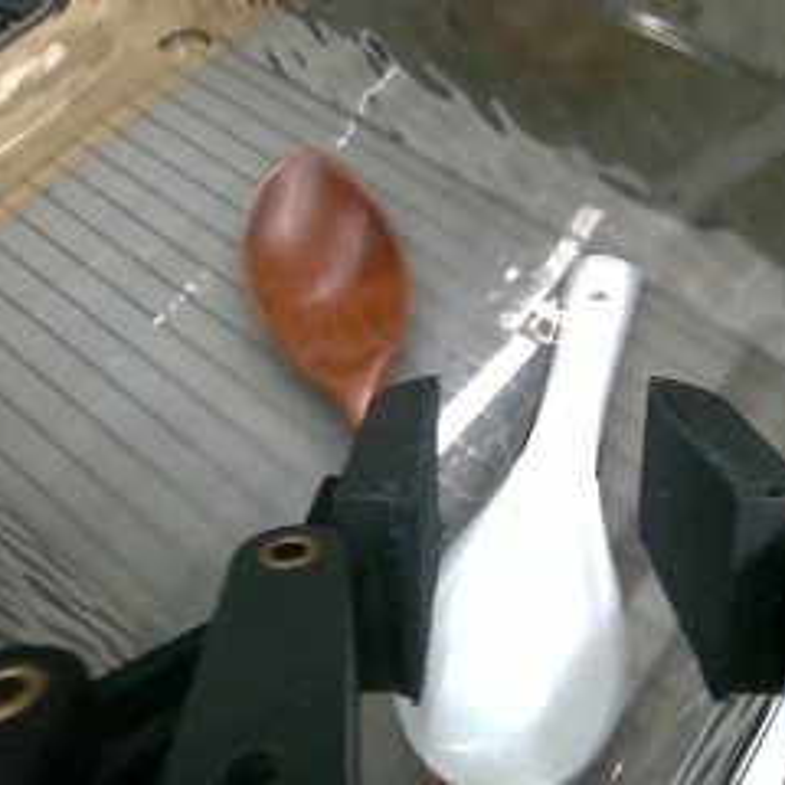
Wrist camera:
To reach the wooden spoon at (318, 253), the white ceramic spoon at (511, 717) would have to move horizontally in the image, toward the left.
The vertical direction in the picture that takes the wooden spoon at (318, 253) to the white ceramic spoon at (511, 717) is down.
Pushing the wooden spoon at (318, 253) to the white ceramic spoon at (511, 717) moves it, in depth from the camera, closer
